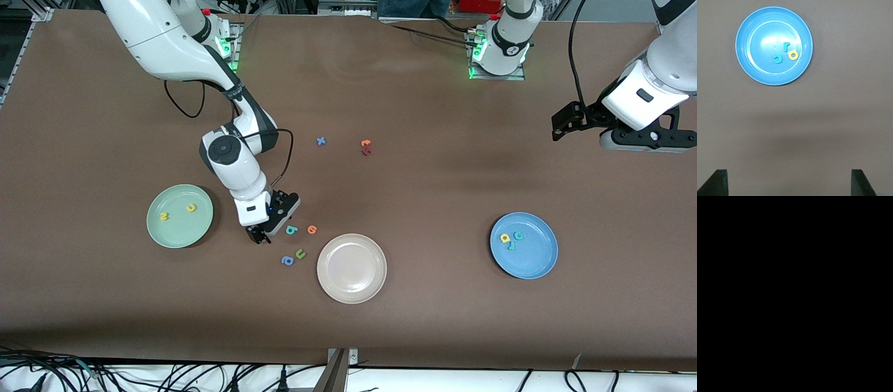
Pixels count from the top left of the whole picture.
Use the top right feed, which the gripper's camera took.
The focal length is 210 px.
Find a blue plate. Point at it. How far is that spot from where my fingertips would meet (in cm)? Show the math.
Where the fingertips would meet: at (790, 173), depth ~ 16.4 cm
Blue plate: at (758, 68), depth ~ 55.5 cm
Ahead = object depth - fingertip depth = 55.5 - 16.4 = 39.1 cm
Right of the fingertips ~ -10.8 cm
Down from the fingertips ~ -13.2 cm
Distance = sqrt(ahead**2 + right**2 + down**2) = sqrt(39.1**2 + (-10.8)**2 + (-13.2)**2) = 42.7 cm
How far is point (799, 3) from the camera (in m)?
0.537
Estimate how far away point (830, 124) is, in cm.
58.5
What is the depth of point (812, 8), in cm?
53.9
